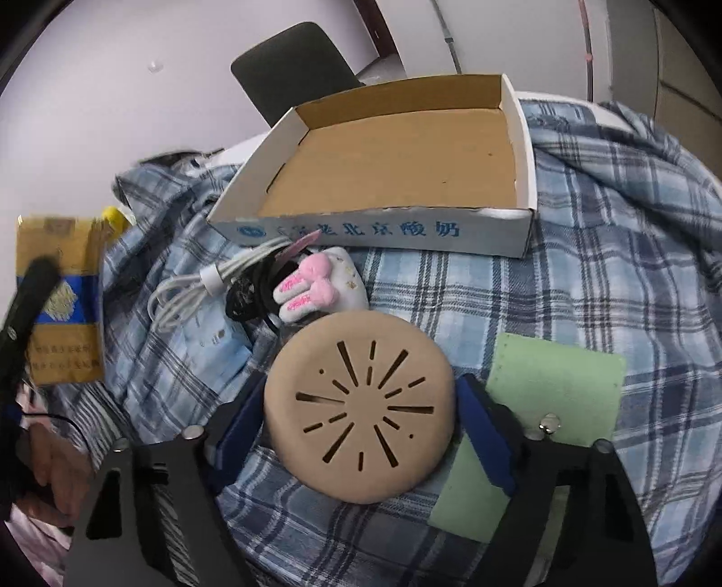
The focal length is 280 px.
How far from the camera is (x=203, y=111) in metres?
1.30

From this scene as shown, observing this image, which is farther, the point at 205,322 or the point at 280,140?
the point at 280,140

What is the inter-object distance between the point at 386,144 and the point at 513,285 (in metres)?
0.17

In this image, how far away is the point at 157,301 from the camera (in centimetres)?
25.0

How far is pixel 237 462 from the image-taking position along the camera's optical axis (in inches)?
2.89

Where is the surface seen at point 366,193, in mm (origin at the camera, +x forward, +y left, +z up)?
(202, -5, 83)

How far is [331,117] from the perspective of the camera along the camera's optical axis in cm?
27.1

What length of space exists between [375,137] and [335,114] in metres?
0.07

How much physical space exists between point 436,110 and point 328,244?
0.19 metres

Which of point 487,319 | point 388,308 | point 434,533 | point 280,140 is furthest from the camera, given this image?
point 280,140

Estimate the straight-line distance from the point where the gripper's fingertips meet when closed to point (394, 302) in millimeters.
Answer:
48

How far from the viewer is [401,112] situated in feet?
0.79

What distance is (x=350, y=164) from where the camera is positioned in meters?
0.23

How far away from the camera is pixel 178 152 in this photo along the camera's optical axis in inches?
16.79

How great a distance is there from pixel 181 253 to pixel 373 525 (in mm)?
299

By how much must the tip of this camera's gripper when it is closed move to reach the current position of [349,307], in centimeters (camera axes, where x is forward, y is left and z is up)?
(1.7, 0.7, 3.4)

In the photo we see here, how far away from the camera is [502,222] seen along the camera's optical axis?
11.4 centimetres

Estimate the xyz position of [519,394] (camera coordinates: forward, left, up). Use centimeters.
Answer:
(10.1, -6.9, -4.0)

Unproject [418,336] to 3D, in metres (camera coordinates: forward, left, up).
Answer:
(0.114, -0.025, -0.015)

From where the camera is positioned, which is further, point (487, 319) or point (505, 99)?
point (505, 99)

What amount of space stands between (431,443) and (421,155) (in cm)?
20.5

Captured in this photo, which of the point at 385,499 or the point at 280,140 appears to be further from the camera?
the point at 280,140

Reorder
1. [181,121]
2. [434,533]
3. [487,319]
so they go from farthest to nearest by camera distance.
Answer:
1. [181,121]
2. [487,319]
3. [434,533]

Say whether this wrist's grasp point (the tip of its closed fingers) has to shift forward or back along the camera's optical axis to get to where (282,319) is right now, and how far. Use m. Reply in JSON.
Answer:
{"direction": "forward", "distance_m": 0.019}

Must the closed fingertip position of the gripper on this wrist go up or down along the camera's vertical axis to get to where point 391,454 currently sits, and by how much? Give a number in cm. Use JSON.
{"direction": "down", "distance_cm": 2.0}

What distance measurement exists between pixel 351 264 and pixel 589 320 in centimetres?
13.5

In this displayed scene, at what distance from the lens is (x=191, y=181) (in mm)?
279
